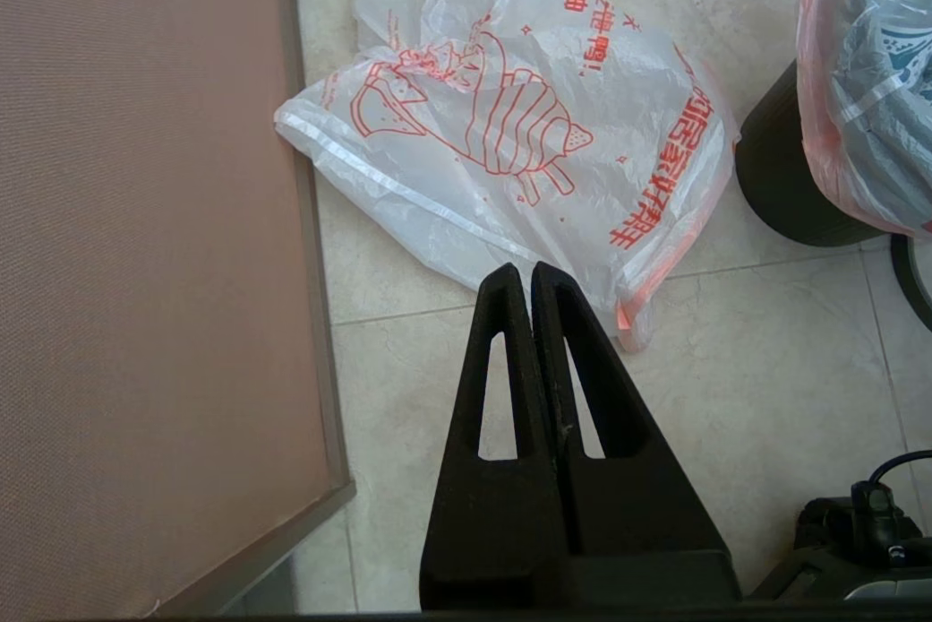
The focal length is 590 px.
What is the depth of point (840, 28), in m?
0.42
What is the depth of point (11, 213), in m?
0.27
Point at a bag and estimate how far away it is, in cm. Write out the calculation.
Pixel: (519, 129)
Edges: (360, 54), (701, 225)
Size in pixels = √((701 − 360)² + (225 − 54)²) = 381 px
True size ≈ 39.1 cm
Distance = focal length × true size ÷ size in pixels = 590 × 39.1 ÷ 381 = 60.5 cm
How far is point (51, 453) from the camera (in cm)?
27.0
